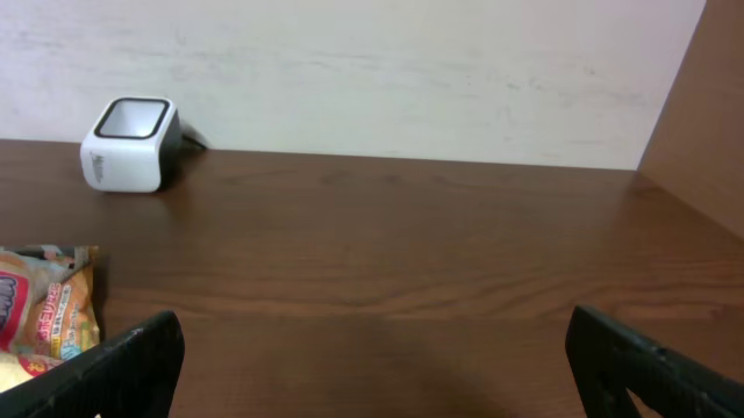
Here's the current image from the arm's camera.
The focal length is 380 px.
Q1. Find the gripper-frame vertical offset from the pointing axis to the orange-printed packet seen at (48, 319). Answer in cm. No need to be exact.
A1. down: 11 centimetres

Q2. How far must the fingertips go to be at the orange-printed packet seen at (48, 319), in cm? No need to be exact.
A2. 27 centimetres

